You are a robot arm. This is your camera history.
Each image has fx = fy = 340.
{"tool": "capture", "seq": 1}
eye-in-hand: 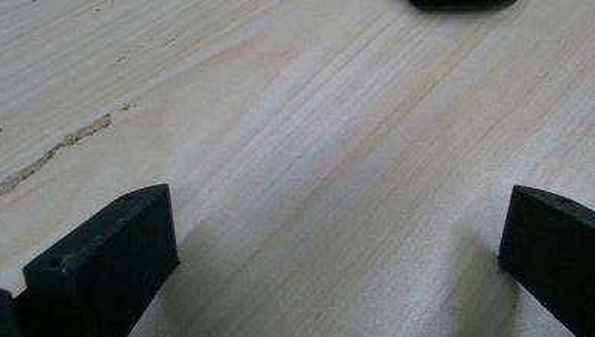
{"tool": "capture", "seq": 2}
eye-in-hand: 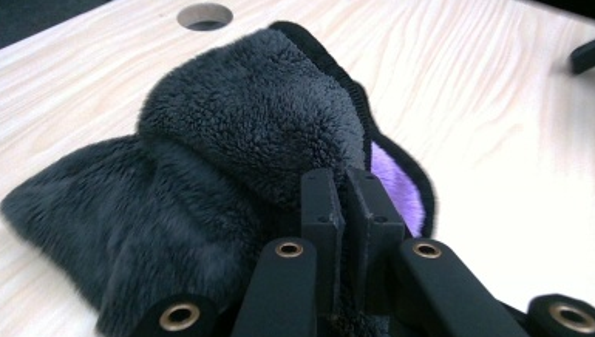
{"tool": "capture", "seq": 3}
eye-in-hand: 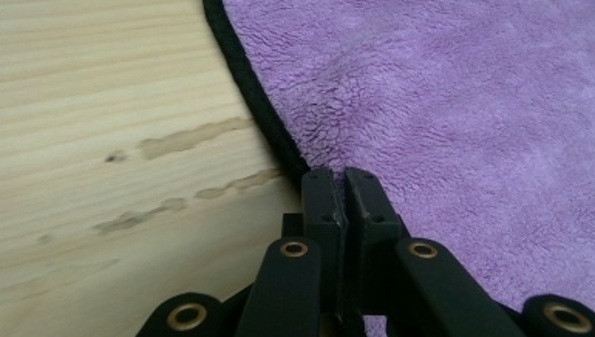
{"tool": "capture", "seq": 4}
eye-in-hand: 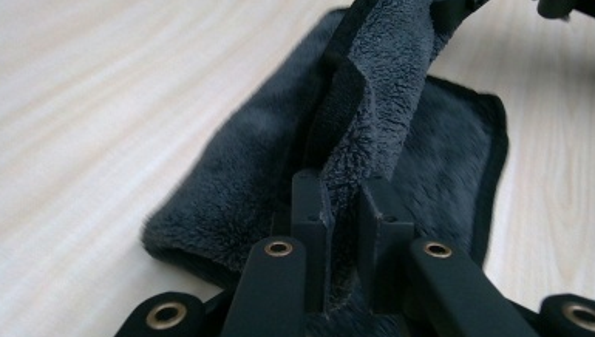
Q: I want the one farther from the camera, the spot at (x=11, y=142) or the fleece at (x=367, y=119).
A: Looking at the spot at (x=11, y=142) and the fleece at (x=367, y=119), the one further back is the spot at (x=11, y=142).
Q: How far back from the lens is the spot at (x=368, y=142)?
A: Measured from the camera, the spot at (x=368, y=142) is 3.9 in away.
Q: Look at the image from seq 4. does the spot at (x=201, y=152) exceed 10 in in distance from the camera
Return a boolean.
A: false
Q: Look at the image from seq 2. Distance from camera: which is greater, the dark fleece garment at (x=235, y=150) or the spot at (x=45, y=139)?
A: Given the dark fleece garment at (x=235, y=150) and the spot at (x=45, y=139), the farther one from the lens is the spot at (x=45, y=139).
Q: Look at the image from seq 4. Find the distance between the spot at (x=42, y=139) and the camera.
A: The spot at (x=42, y=139) is at a depth of 7.1 in.
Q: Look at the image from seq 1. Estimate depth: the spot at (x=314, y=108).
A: The spot at (x=314, y=108) is at a depth of 4.8 in.
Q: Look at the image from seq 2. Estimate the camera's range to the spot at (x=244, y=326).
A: Seen from the camera, the spot at (x=244, y=326) lies at a depth of 2.0 in.
